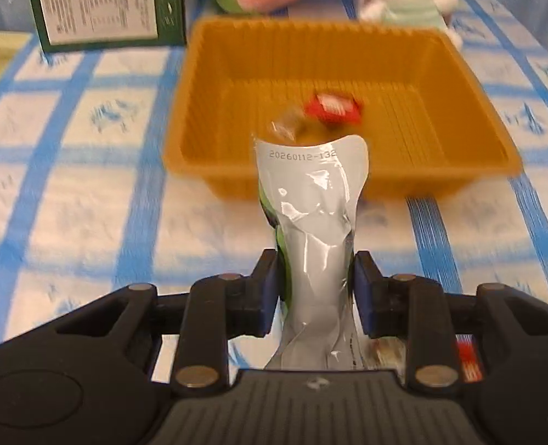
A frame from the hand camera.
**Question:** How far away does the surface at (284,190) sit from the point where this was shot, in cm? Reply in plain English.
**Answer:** The camera is 14.6 centimeters from the surface at (284,190).

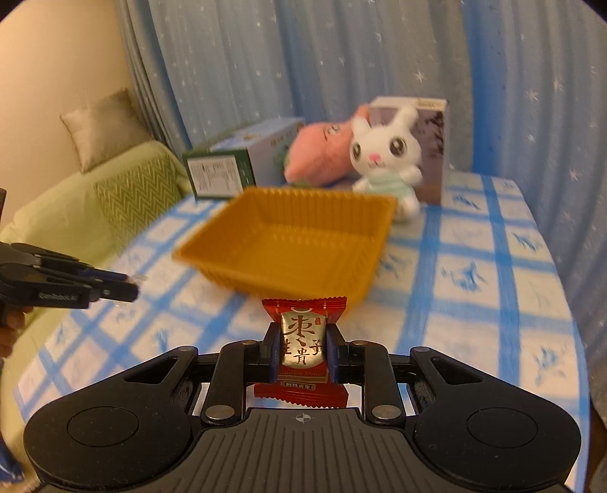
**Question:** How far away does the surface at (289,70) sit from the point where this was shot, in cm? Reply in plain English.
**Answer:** The camera is 73.6 centimeters from the surface at (289,70).

